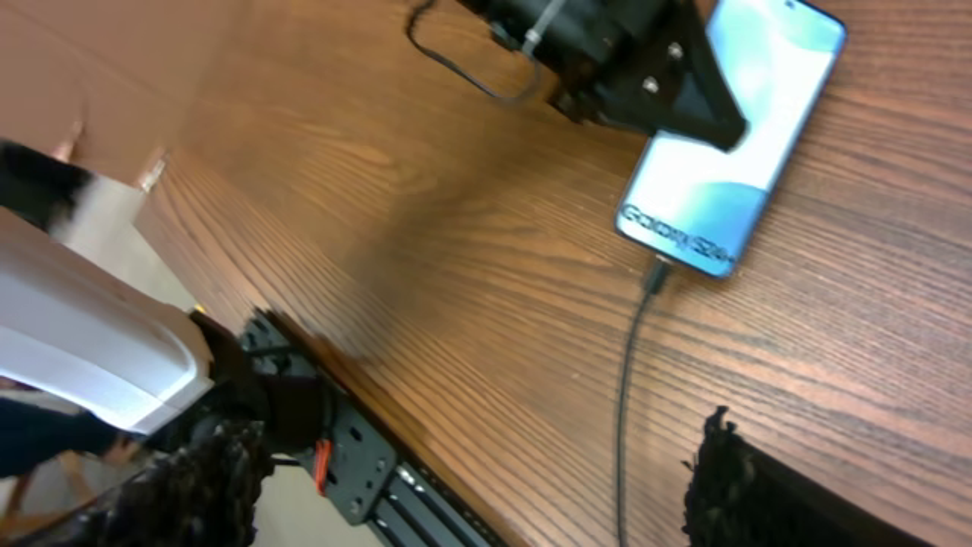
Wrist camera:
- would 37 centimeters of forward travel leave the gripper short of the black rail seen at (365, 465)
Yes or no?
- no
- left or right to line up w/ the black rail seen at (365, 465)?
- left
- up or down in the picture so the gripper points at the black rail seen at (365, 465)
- down
